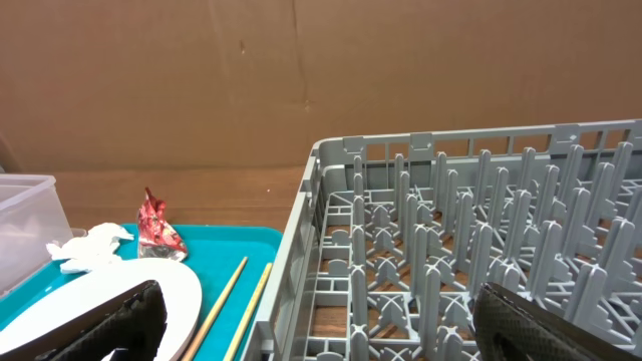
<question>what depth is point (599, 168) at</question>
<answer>33.6 centimetres</answer>
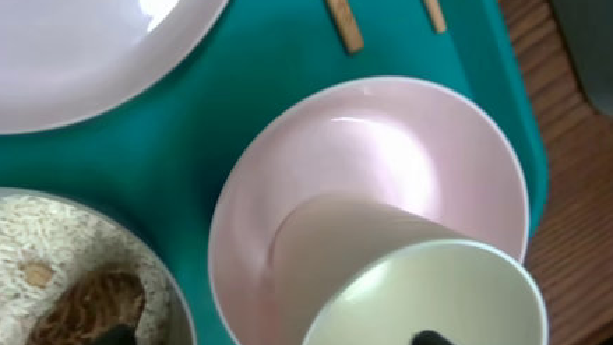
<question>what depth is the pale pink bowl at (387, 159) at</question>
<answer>19.7 centimetres</answer>
